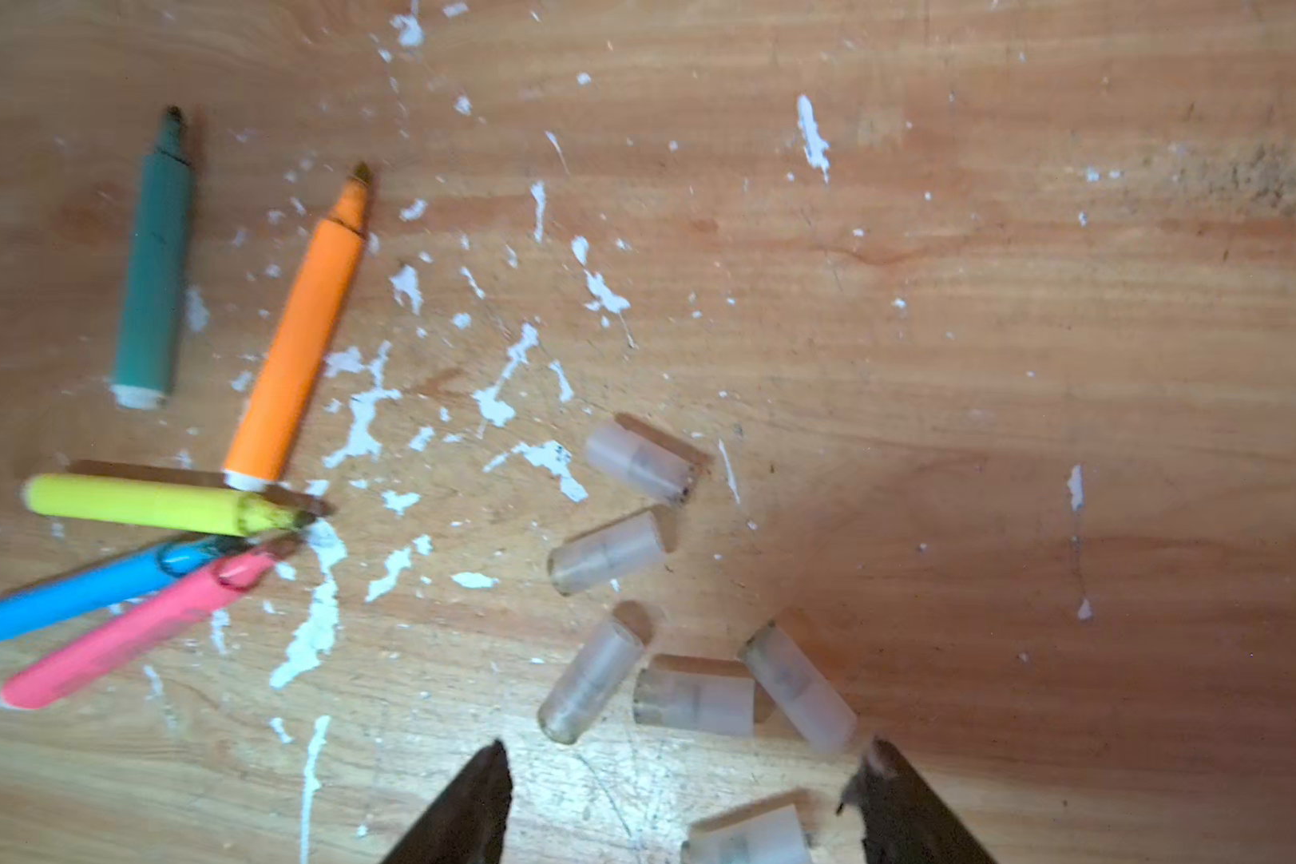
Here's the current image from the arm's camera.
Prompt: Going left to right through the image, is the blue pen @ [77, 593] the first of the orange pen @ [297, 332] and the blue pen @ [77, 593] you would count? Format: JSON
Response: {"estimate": "yes"}

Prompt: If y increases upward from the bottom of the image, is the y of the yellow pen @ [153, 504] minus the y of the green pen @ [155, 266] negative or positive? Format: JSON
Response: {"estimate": "negative"}

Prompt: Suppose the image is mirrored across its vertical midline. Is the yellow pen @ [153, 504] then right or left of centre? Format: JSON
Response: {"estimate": "right"}

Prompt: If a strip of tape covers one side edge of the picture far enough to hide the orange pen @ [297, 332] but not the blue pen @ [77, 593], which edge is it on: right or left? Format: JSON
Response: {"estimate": "right"}

